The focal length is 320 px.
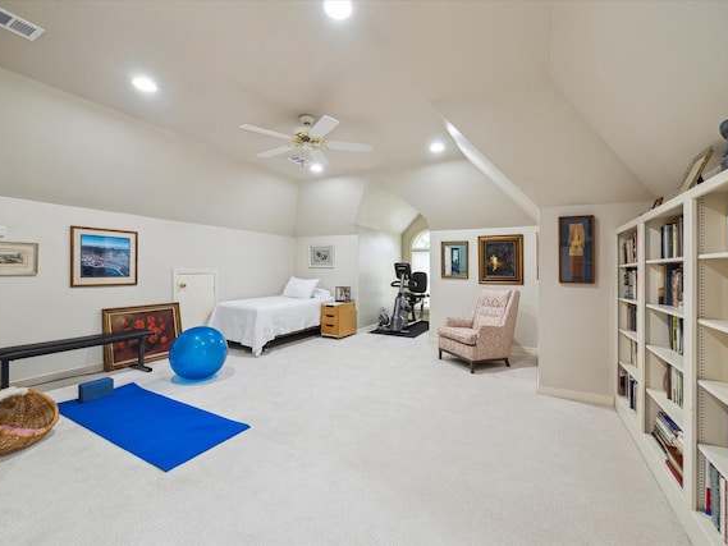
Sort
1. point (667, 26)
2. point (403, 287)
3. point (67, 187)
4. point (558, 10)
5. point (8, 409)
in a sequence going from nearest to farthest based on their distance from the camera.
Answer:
point (667, 26) < point (558, 10) < point (8, 409) < point (67, 187) < point (403, 287)

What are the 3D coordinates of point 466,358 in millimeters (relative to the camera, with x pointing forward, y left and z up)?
(4171, -1351, -1123)

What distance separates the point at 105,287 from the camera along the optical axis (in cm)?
431

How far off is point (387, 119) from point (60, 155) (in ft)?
11.8

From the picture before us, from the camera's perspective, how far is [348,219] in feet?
20.8

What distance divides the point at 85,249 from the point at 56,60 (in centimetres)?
229

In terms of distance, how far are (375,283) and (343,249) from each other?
3.79 feet

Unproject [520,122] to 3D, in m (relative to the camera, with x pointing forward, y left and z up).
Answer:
(2.81, -1.39, 1.35)

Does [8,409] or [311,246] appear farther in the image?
[311,246]

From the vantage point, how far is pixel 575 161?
2.88 meters

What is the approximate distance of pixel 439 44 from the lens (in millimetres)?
2241

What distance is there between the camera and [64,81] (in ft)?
9.74

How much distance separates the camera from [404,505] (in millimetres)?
1791

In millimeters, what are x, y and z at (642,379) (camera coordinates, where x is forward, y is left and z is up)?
(2333, -2075, -787)

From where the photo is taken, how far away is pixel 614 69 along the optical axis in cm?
189

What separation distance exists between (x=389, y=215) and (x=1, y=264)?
592 cm

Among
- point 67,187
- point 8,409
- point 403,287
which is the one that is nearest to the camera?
point 8,409

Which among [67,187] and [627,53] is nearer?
[627,53]

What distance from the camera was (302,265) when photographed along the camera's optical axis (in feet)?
23.9

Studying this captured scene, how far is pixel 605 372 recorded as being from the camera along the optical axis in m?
3.12

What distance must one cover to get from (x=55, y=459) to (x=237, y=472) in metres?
1.30

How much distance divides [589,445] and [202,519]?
8.68 ft

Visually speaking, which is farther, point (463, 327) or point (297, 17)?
point (463, 327)
